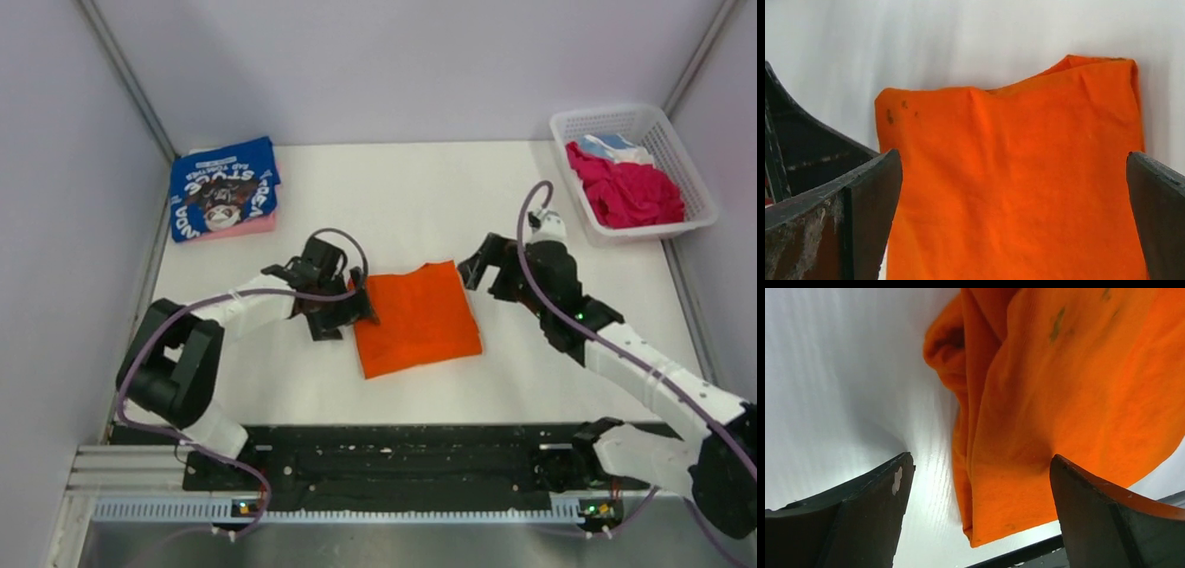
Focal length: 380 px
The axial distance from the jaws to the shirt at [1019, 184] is 70 millimetres.
